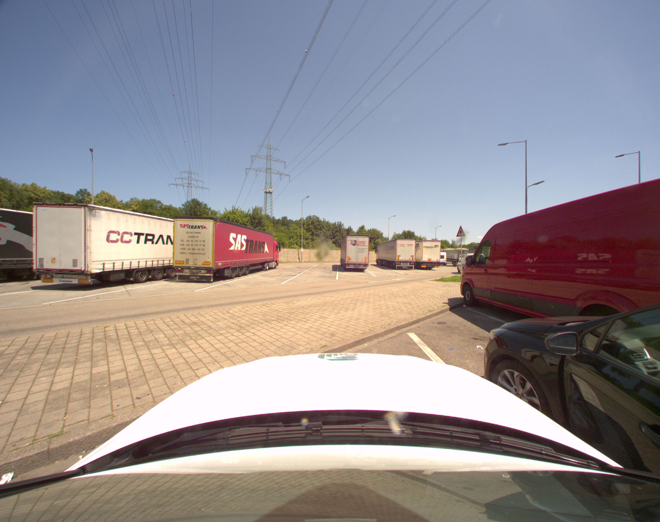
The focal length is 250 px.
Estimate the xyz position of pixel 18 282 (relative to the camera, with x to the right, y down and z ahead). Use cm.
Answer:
(-1825, 129, 1424)

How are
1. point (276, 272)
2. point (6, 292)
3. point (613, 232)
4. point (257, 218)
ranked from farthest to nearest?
point (257, 218) > point (276, 272) > point (6, 292) > point (613, 232)

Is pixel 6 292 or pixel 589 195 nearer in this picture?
pixel 589 195

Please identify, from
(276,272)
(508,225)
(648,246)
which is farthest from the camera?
(276,272)

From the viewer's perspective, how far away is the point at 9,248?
1356 centimetres

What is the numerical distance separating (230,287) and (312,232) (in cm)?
4284

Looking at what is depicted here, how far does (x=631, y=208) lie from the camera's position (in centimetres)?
335

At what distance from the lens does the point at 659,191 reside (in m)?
3.08

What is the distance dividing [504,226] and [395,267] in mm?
32135

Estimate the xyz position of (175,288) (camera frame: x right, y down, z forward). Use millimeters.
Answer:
(-8500, 1506, 13148)

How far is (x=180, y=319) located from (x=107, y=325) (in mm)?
1324

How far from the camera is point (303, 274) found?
2319 cm

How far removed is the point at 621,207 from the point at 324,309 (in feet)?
19.6

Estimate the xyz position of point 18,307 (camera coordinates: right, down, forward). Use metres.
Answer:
(-10.54, 1.59, 8.25)

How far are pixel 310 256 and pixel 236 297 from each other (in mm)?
40889

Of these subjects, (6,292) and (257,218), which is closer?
(6,292)

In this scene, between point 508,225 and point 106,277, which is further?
point 106,277

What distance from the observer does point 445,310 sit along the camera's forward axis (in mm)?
7206

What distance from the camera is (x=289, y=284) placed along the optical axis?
15.2 meters

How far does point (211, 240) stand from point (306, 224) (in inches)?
1668

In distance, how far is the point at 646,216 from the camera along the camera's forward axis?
3.19 meters

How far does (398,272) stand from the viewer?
1087 inches

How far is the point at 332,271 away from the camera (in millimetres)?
27124
